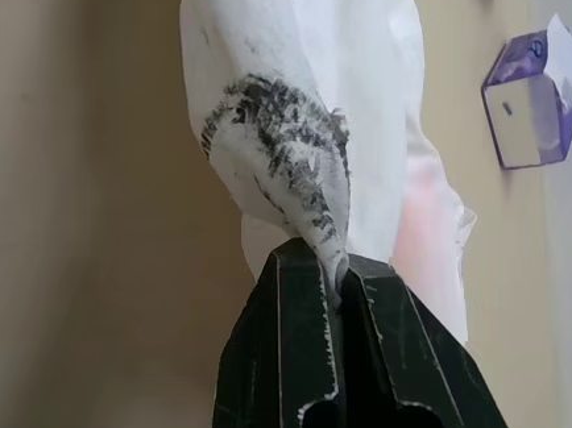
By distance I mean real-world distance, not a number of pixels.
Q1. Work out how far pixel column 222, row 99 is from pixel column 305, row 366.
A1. 42 mm.

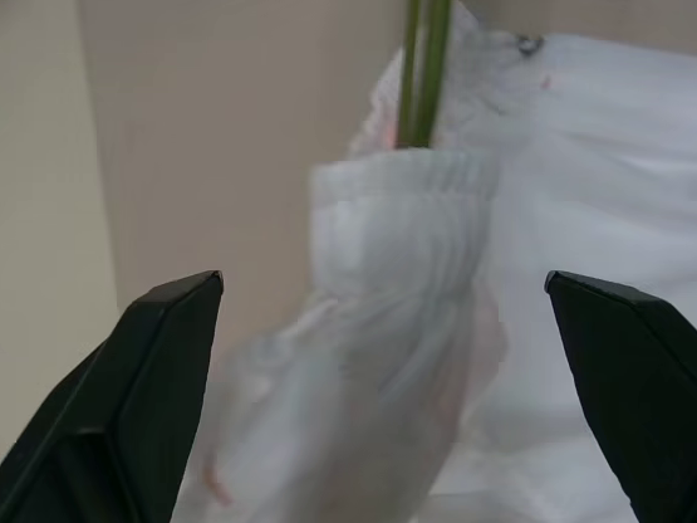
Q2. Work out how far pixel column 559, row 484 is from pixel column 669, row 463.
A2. 138 mm.

